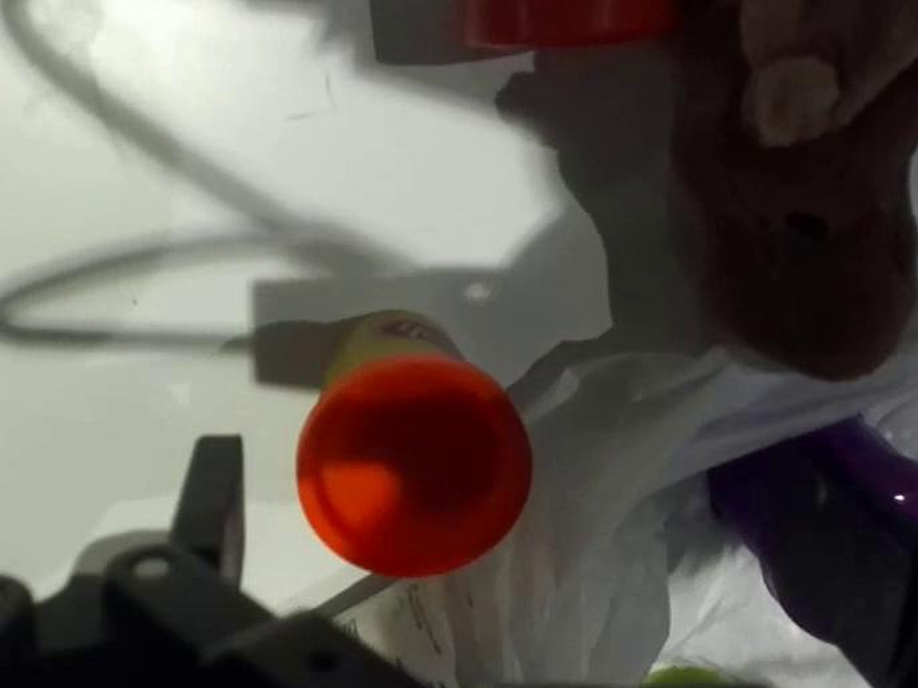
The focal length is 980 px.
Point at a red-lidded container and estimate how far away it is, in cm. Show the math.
Location: (414, 469)
Opposite edges: (305, 422), (530, 474)
Size in the image = sqrt((530 - 305)**2 + (474 - 422)**2) = 231 px
Actual size ~ 5.0 cm
Distance = focal length * actual size / size in the image = 980 * 5.0 / 231 = 21.2 cm
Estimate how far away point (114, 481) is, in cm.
27.3
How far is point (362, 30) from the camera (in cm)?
23.2
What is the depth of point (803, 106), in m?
0.180
